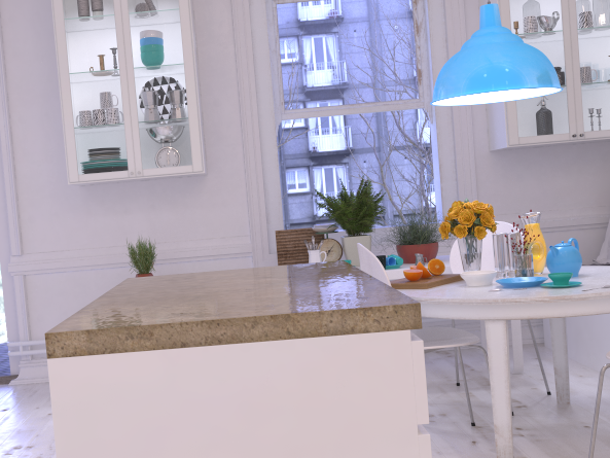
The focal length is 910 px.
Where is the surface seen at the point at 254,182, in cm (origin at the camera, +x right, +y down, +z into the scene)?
(-32, -29, 582)

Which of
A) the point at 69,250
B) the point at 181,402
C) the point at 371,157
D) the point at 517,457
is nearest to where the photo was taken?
the point at 181,402

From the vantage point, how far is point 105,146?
17.6 ft

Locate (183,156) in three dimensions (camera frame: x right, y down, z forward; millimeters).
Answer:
(-723, -429, 5396)

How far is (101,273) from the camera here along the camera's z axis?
5773 millimetres

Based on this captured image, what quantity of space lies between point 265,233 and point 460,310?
2610mm

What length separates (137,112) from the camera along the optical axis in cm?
537

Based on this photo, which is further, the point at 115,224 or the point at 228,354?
the point at 115,224

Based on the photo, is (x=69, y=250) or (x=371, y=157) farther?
(x=371, y=157)

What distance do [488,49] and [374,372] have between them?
8.69ft

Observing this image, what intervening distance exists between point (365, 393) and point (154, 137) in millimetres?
4003

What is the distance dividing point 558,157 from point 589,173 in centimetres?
23

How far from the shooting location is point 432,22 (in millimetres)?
5913

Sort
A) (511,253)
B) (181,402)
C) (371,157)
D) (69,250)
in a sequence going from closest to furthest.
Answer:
(181,402)
(511,253)
(69,250)
(371,157)

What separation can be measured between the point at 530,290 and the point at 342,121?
19.4 ft

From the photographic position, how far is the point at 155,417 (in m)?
1.57

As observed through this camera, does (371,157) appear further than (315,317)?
Yes

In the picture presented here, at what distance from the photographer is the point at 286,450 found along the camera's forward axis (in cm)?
159

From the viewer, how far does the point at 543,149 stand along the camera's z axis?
595cm

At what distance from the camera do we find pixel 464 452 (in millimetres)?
3609

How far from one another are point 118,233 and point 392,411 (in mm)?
4396

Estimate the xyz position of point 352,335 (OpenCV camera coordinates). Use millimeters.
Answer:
(81, 184, 1588)

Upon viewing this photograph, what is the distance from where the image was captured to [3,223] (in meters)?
5.77
